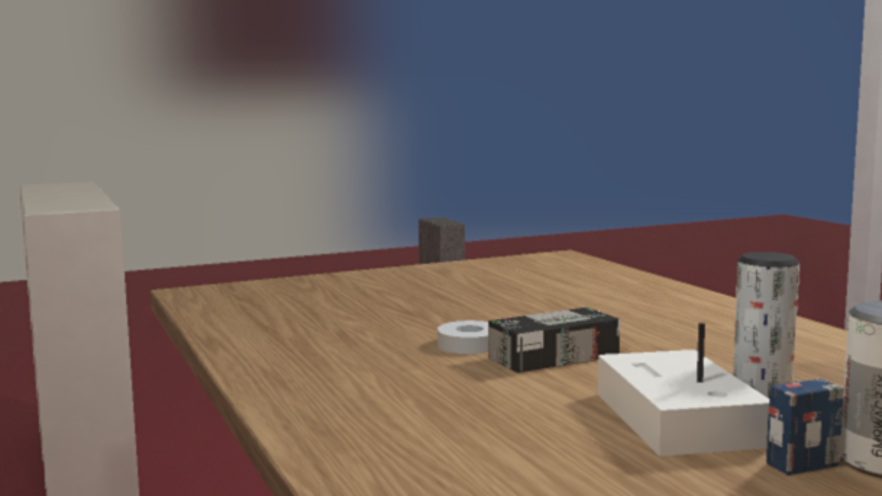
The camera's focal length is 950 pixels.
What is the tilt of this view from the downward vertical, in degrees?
About 80 degrees.

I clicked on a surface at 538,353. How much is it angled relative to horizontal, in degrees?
About 90 degrees.

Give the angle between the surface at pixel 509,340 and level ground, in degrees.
About 89 degrees.

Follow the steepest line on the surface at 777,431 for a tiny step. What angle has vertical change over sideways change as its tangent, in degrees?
About 90 degrees.

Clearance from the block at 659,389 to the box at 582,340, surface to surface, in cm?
About 9 cm.

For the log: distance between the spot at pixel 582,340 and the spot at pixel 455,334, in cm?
About 14 cm.

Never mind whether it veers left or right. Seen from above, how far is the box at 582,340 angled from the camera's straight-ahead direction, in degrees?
About 64 degrees.

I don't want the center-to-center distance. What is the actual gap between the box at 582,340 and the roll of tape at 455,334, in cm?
About 2 cm.

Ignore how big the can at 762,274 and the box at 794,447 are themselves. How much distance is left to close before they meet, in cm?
About 11 cm.

